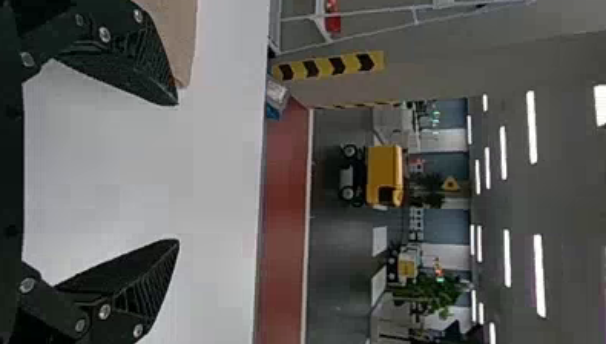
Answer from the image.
- far object the towel at column 174, row 26 vs point column 467, row 120: point column 467, row 120
- far object point column 568, row 149 vs point column 526, row 134: point column 526, row 134
- far object point column 120, row 99 vs point column 605, row 143: point column 605, row 143
- the towel at column 174, row 26 to point column 120, row 99 straight line: 0.1 metres
- sensor-to-point column 270, row 231 distance: 2.4 metres
- range to point column 312, row 94: 2.7 metres
- straight-line distance point column 568, row 149 to point column 526, row 134: 2.0 metres
